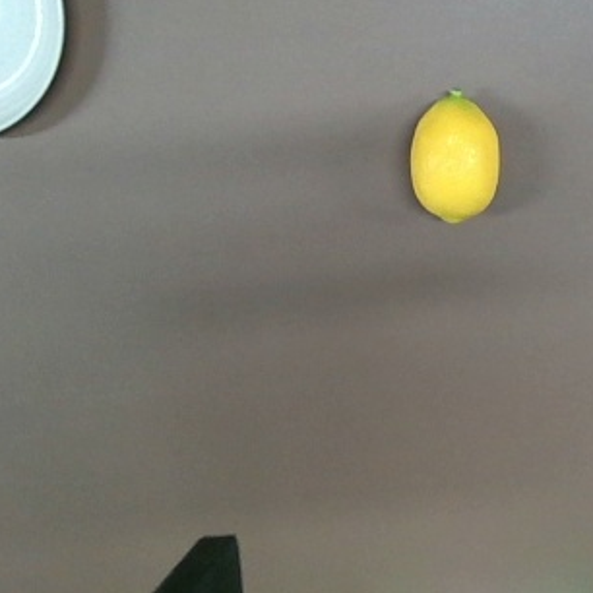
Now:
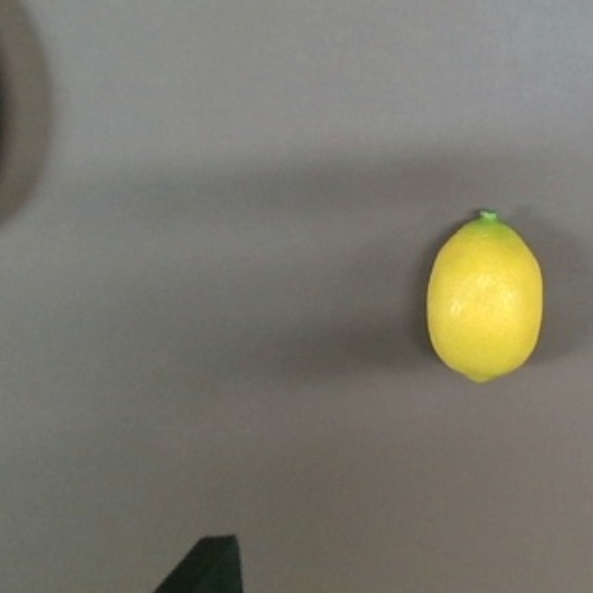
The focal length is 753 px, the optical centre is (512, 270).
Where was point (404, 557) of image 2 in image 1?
[398, 374]
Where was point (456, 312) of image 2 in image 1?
[432, 165]
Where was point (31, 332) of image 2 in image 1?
[96, 200]
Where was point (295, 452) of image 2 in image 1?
[310, 292]
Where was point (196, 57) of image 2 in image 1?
out of view
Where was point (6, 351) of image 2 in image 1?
[76, 217]
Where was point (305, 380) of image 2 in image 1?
[316, 233]
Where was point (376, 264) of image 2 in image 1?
[370, 137]
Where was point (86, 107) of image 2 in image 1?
[134, 14]
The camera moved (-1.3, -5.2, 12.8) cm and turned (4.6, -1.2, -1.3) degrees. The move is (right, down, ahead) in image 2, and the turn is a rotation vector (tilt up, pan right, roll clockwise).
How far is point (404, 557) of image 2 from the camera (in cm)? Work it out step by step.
Same point in image 1: (398, 374)
Lens distortion: small
With the camera's turn undone = (398, 374) rotated by (-4.6, 1.2, 1.3) degrees = (410, 434)
Parallax in y = 434 − 557 = -123 px
Pixels from centre = 434 − 270 = 164 px
Depth = (focal length × move down − pixels from centre × move ahead) / parallax = (753 × (-5.2) − 164 × 12.8) / (-123) = (-3915.6 − 2099.2) / (-123) = -6014.8 / (-123) = 48.9 cm
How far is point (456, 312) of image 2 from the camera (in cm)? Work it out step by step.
Same point in image 1: (432, 165)
Lens distortion: small
With the camera's turn undone = (432, 165) rotated by (-4.6, 1.2, 1.3) degrees = (450, 225)
Parallax in y = 225 − 312 = -87 px
Pixels from centre = 225 − 270 = -45 px
Depth = (focal length × move down − pixels from centre × move ahead) / parallax = (753 × (-5.2) − (-45) × 12.8) / (-87) = (-3915.6 − (-576)) / (-87) = -3339.6 / (-87) = 38.4 cm
